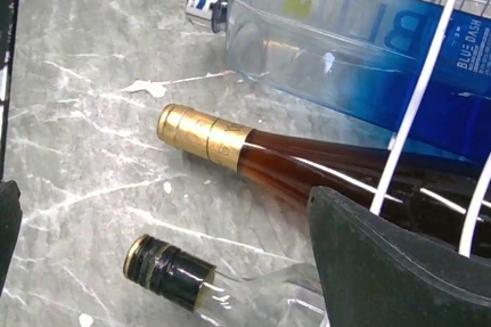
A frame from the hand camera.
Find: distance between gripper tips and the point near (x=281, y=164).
It measures 16.0 cm.

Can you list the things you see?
Three bottles, white wires, a grey marbled surface and dark gripper fingers.

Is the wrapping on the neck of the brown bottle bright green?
No, it's gold.

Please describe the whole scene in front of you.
Three bottles lie on their sides on a grey, marble-patterned surface, with their necks pointing left. One is clear and blue, one is brown with a gold neck wrap, and one is clear with a black and gold cap. White wires cross the right side, and my dark gripper fingers show at the edges.

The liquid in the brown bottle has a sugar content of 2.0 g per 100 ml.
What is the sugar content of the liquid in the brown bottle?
2.0 g per 100 ml

